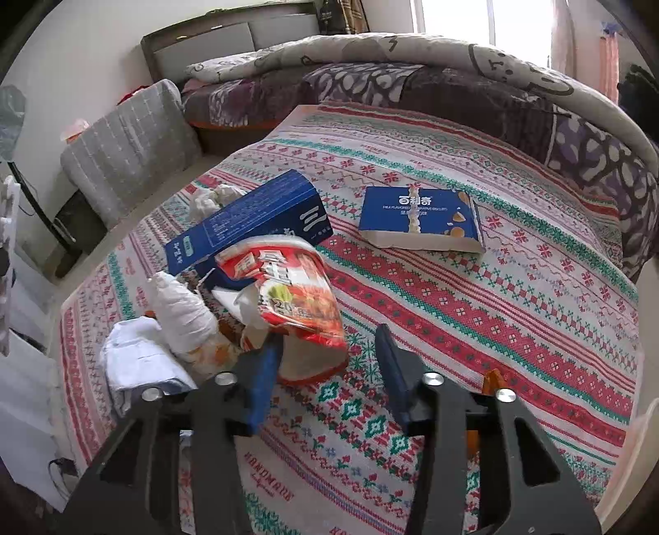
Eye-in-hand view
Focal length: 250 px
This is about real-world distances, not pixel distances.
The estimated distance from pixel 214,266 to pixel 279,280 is 94 mm.
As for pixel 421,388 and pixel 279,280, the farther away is pixel 279,280.
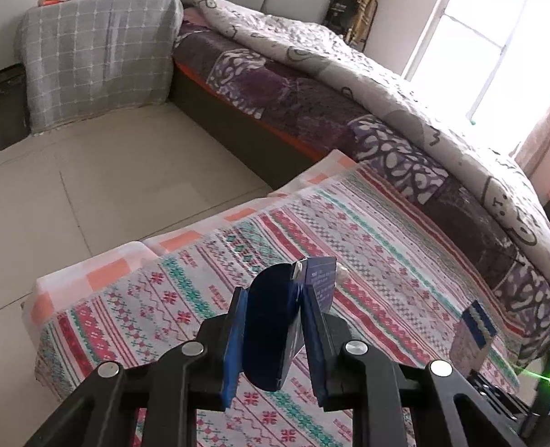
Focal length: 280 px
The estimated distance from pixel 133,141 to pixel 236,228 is 761 mm.
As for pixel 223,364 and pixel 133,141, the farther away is pixel 133,141.
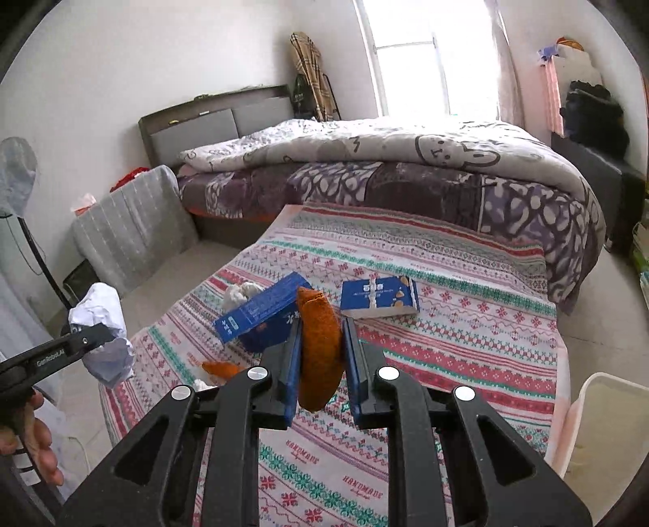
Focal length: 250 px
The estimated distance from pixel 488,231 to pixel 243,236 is 939 mm.
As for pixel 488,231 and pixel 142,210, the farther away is pixel 142,210.
